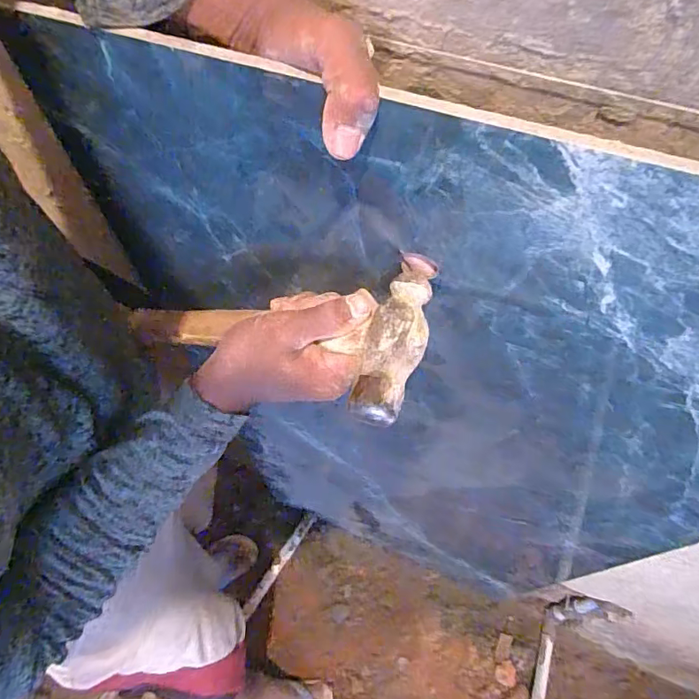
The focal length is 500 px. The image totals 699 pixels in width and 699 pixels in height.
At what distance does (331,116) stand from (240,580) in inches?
46.29

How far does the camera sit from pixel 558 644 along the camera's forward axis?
1.199m

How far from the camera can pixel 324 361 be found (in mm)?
323

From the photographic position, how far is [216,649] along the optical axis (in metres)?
0.690

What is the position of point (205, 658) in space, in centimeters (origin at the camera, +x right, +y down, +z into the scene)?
(-19.4, 41.8, 66.9)

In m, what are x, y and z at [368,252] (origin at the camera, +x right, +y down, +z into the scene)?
(0.013, -0.064, 0.328)

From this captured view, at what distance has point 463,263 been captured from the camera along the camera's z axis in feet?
0.990

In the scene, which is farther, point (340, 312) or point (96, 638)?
point (96, 638)

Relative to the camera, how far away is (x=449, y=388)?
44.1cm

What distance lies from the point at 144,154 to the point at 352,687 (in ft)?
3.898

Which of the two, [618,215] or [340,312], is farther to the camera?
[340,312]

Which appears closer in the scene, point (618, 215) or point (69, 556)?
point (618, 215)

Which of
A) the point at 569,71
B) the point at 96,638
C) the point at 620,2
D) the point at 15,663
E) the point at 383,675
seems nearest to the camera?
the point at 620,2

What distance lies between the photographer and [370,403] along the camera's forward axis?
0.282 meters

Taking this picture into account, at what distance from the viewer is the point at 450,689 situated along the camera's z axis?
3.691 ft

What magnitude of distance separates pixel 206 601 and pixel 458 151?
66.5 centimetres

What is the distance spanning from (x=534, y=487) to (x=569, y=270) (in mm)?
334

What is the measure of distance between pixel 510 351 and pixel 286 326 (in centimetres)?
16.2

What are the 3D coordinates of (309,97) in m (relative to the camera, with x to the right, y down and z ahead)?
(-0.020, -0.127, 0.250)

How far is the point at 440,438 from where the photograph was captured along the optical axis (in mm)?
536

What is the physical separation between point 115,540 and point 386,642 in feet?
3.261

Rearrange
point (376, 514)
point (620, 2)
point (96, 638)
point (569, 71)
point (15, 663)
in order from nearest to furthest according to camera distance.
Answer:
point (620, 2) → point (569, 71) → point (15, 663) → point (96, 638) → point (376, 514)

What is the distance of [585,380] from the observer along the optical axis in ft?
1.139
